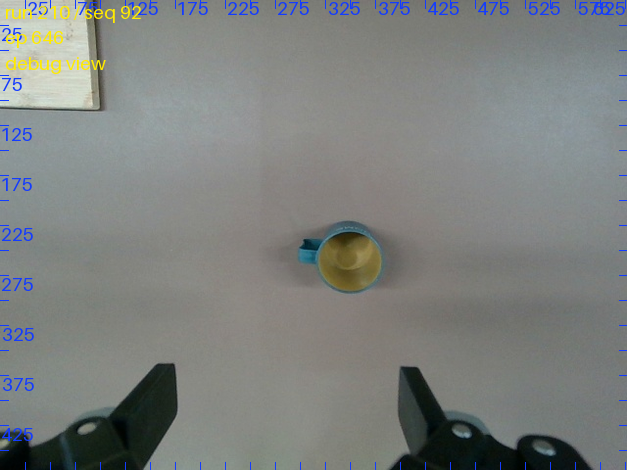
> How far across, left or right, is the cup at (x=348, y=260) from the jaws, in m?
right: 0.061
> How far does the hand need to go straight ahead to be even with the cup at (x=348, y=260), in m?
0.389
